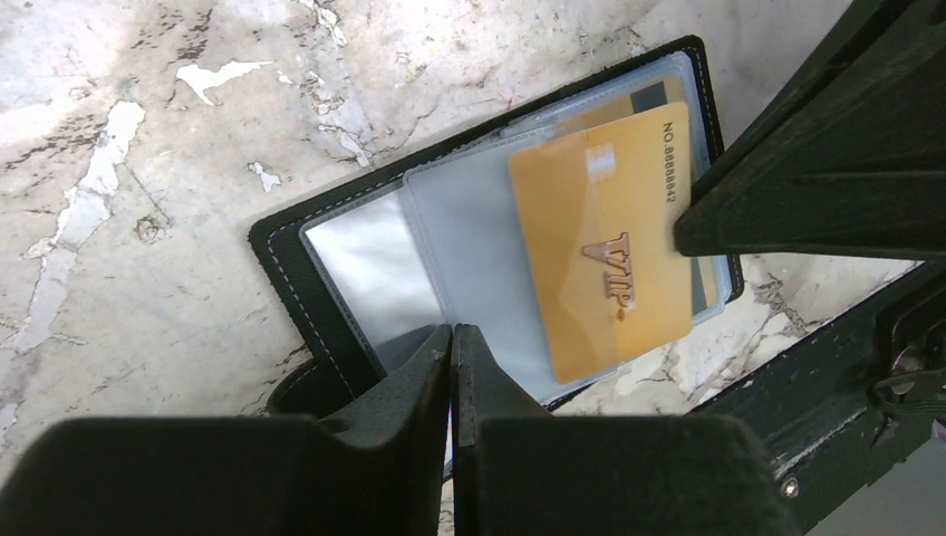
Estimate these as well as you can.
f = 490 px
If the image is split into two equal columns numbered 0 and 1 from the right, which holds the gold credit card at x=665, y=92, column 1 or column 0?
column 0

Would the gold credit card at x=665, y=92 have to move rightward in the picture to reach its centre?
no

